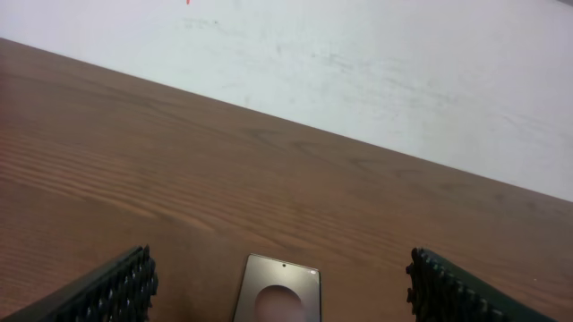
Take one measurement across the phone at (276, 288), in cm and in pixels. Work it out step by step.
Real size ~ 7.7 cm
Endpoints: (241, 288), (320, 288)
Size in the image = 320 - 241 = 79 px
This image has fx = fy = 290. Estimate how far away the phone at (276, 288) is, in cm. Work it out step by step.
Depth = focal length * real size / size in the image = 290 * 7.7 / 79 = 28.3 cm
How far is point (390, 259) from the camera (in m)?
0.355
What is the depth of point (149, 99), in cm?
51.8
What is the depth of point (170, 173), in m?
0.370
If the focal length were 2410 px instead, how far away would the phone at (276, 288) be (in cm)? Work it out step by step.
Depth = focal length * real size / size in the image = 2410 * 7.7 / 79 = 234.9 cm
